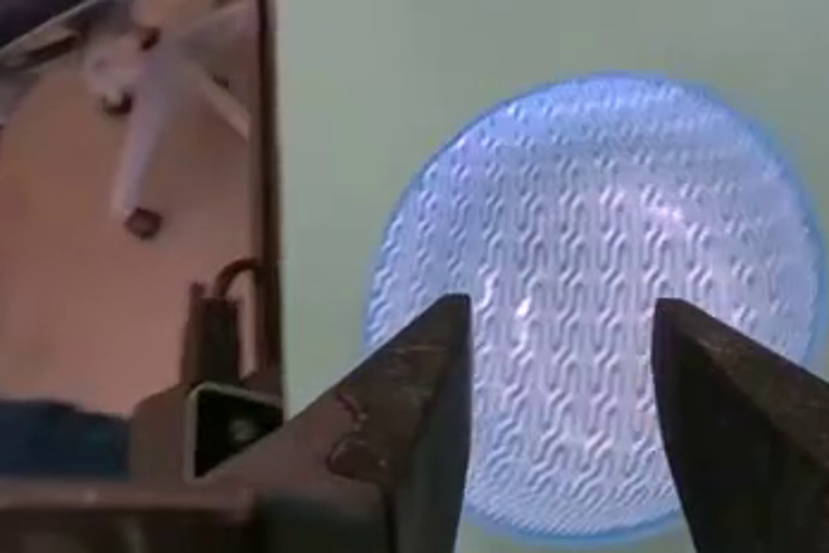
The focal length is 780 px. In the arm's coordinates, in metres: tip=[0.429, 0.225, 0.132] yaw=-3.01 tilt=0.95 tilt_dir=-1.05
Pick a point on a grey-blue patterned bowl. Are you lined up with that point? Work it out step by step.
Grey-blue patterned bowl: pixel (608, 201)
Where the gripper would land, going straight down: (762, 469)
Error right in the picture ~ -0.022 m
Error up in the picture ~ 0.068 m
Picture right, in the arm's axes = (cos(yaw), sin(yaw)) = (cos(-3.01), sin(-3.01)) = (-0.991, -0.131)
Picture up, in the arm's axes = (-sin(yaw), cos(yaw)) = (0.131, -0.991)
Move = error right * picture right + error up * picture up = -0.022 * (-0.991, -0.131) + 0.068 * (0.131, -0.991) = (0.031, -0.065) m
New position = tip + move = (0.429, 0.225) + (0.031, -0.065) = (0.460, 0.160) m
Length of the move = sqrt(0.031**2 + (-0.065)**2) = 0.072 m
Lined up (within 0.02 m)? 0.072 >= 0.02, so no
